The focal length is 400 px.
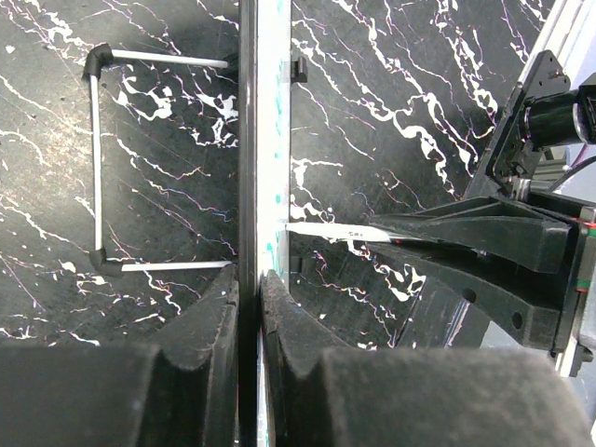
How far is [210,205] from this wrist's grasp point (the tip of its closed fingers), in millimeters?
177

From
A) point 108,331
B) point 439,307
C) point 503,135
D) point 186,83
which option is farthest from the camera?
point 503,135

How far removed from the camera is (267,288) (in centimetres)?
11.5

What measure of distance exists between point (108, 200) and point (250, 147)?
19.7cm

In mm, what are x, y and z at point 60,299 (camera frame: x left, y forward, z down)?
(162, 258, 52)

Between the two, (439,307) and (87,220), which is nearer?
(87,220)

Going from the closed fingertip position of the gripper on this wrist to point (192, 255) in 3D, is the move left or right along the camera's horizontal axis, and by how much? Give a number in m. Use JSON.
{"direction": "left", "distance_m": 0.065}

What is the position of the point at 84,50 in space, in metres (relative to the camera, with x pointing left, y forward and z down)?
(0.148, 0.263, -0.120)

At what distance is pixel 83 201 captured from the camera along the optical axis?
265 millimetres

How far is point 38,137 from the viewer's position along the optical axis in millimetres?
249

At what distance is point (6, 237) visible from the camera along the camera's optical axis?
0.788 ft

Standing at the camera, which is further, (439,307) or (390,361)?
(439,307)

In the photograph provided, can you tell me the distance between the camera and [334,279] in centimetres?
38.1

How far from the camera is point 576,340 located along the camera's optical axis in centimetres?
19.8

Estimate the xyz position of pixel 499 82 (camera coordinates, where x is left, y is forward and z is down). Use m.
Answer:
(-0.240, 0.507, -0.169)

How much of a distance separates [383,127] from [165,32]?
0.222 metres

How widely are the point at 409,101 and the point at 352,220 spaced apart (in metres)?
0.142

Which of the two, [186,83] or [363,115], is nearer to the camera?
[186,83]

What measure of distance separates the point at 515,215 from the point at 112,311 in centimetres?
26.4

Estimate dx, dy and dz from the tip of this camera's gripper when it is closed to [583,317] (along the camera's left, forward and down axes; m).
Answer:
(-0.139, 0.035, 0.021)

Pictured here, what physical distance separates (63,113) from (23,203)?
0.066 meters

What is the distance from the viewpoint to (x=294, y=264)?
34.8cm

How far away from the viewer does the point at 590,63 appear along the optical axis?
615 mm

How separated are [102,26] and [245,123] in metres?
0.223

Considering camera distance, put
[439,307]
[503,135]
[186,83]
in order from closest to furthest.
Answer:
[186,83] → [439,307] → [503,135]

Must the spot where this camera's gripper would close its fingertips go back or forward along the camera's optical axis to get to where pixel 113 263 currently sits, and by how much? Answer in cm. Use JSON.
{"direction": "forward", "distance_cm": 12.4}

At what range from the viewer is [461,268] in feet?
0.780
